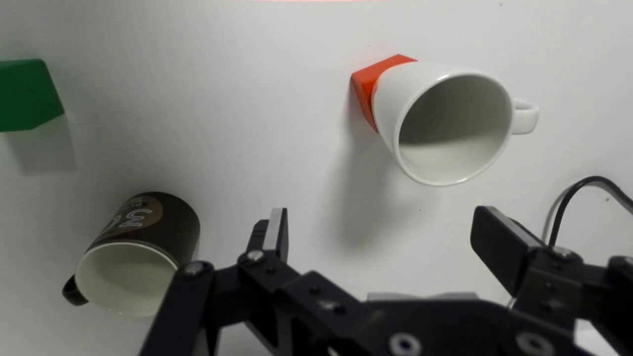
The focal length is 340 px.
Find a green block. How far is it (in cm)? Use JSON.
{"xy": [31, 107], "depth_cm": 27.8}
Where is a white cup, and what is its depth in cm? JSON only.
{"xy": [449, 115], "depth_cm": 25.2}
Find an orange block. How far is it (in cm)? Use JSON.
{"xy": [363, 77], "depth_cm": 29.3}
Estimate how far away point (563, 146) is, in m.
0.383
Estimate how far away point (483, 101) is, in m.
0.208
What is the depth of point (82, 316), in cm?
43.2
